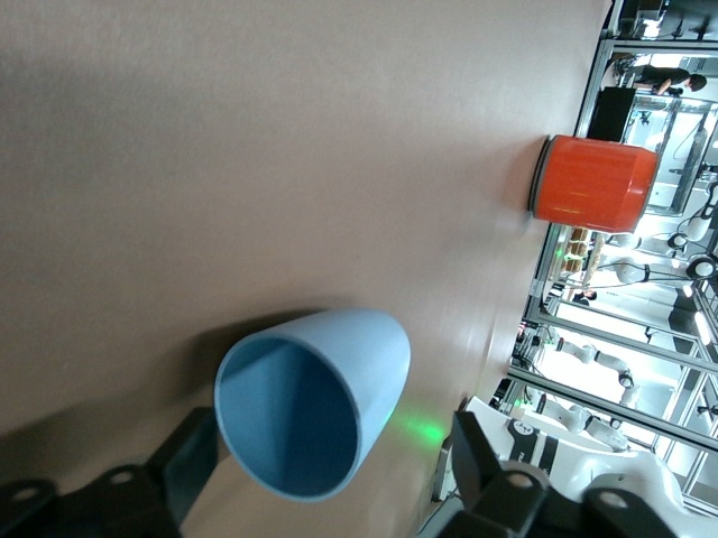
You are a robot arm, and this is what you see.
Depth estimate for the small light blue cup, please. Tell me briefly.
Approximately 0.253 meters.

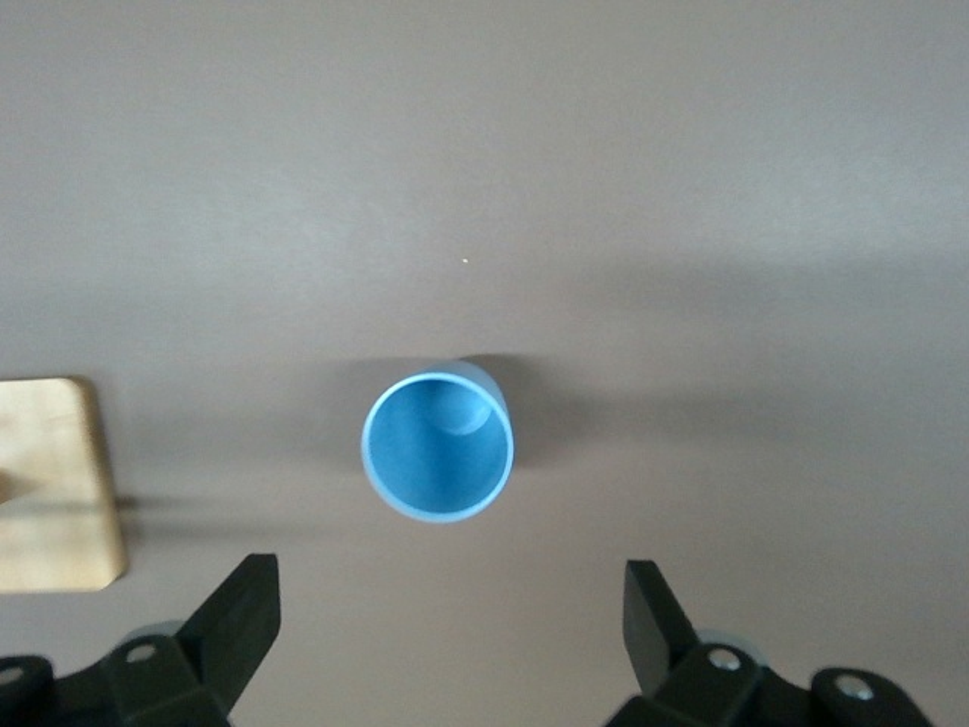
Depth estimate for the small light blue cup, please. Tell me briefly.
Approximately 0.392 meters.

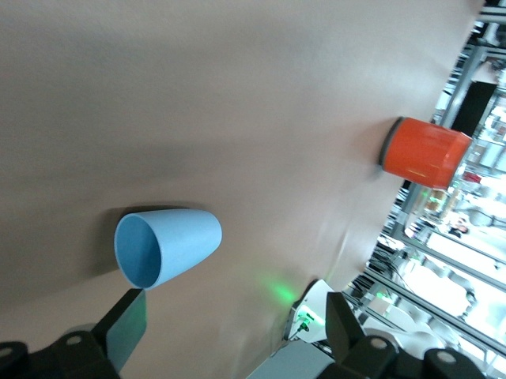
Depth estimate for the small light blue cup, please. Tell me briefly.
Approximately 0.356 meters.

